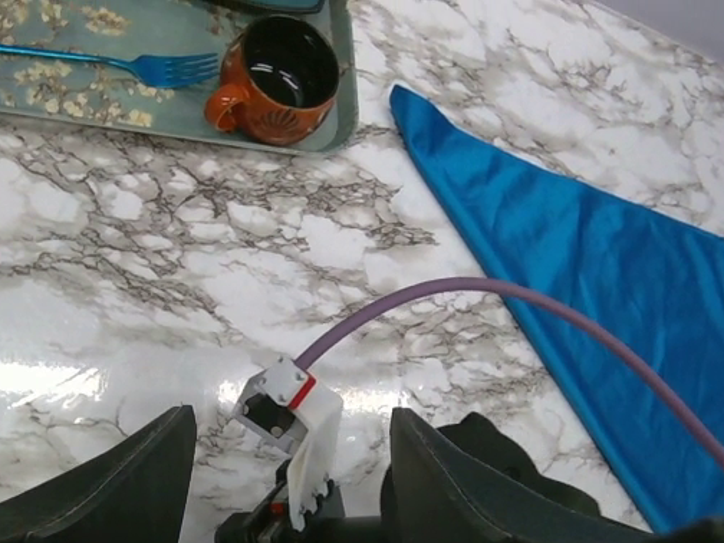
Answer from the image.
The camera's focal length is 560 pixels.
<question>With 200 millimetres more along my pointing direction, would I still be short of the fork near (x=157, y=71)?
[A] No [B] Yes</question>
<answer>[B] Yes</answer>
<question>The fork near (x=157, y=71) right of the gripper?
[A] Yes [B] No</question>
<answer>[B] No</answer>
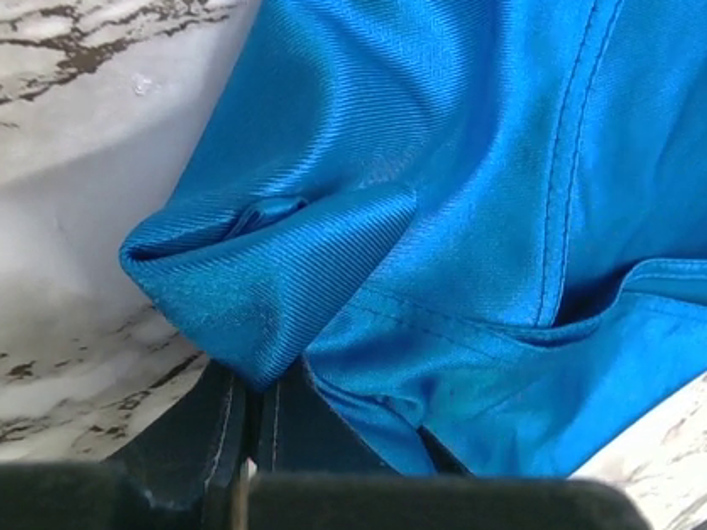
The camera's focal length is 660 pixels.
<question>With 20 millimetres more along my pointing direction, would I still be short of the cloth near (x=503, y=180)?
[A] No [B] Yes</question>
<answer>[B] Yes</answer>
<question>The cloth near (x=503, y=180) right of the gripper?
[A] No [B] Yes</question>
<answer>[B] Yes</answer>
